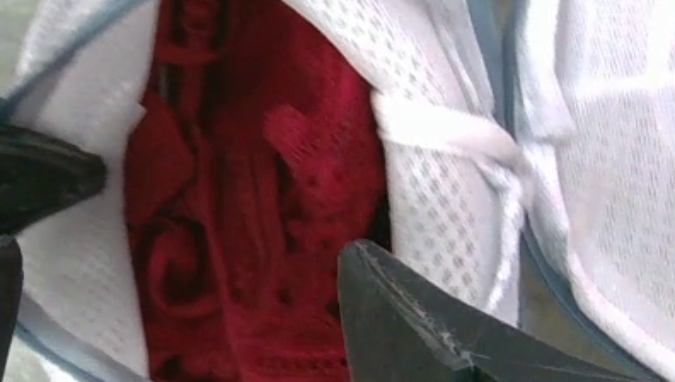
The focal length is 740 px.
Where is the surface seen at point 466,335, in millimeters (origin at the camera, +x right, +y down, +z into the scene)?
(15, 18, 97)

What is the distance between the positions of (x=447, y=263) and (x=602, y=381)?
3.28 inches

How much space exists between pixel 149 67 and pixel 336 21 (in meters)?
0.08

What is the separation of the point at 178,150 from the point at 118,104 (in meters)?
0.02

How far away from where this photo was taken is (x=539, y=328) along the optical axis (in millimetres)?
236

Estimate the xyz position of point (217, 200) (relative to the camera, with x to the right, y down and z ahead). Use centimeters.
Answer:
(-3.7, 0.3, 22.3)

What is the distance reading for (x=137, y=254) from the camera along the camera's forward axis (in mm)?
231

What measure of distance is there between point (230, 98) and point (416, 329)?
141mm

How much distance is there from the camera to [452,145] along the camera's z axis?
0.16 metres

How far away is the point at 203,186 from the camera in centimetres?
22.3

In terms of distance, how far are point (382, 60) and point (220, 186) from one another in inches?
3.15

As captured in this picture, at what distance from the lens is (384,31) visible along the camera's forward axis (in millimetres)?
164

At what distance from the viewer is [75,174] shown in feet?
0.73

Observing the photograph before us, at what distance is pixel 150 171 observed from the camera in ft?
0.77

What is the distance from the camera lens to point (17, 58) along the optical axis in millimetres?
292

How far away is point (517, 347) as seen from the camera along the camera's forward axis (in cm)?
9.4

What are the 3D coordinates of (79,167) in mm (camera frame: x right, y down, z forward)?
(-80, -7, 221)
